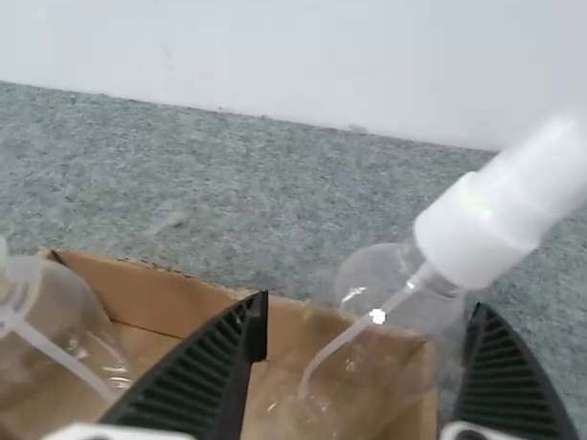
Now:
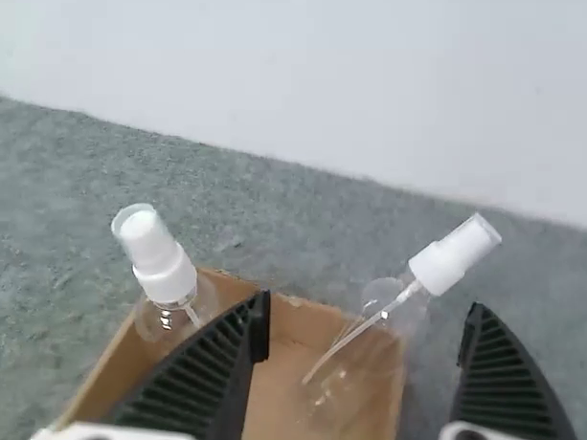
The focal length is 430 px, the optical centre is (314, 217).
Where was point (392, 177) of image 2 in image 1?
[388, 125]
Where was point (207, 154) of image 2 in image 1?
[142, 112]
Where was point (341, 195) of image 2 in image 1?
[322, 151]
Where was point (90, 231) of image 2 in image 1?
out of view
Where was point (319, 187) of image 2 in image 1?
[293, 142]
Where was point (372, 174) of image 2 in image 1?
[363, 123]
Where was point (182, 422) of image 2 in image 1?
on the gripper
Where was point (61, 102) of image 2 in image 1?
out of view
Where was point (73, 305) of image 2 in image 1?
out of view
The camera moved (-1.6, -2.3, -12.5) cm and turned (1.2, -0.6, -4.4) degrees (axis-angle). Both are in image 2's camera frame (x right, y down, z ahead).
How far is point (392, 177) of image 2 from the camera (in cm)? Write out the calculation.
Match in image 1: (388, 125)
Lens distortion: small
With the camera's turn undone = (388, 125) rotated by (-1.2, 0.6, 4.4) degrees = (399, 140)
Disparity in y = 140 - 177 = -37 px
Pixels from centre = 140 - 217 = -77 px
Depth = (focal length * move down - pixels from centre * move ahead) / disparity = (430 * (-2.3) - (-77) * (-12.5)) / (-37) = (-989 - 962.5) / (-37) = -1951.5 / (-37) = 52.7 cm
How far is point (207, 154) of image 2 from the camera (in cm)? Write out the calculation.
Match in image 1: (142, 112)
Lens distortion: small
With the camera's turn undone = (142, 112) rotated by (-1.2, 0.6, 4.4) degrees = (156, 109)
Disparity in x = 156 - 207 = -51 px
Pixels from centre = 156 - 314 = -158 px
Depth = (focal length * move right - pixels from centre * move ahead) / disparity = (430 * (-1.6) - (-158) * (-12.5)) / (-51) = (-688 - 1975) / (-51) = -2663 / (-51) = 52.2 cm
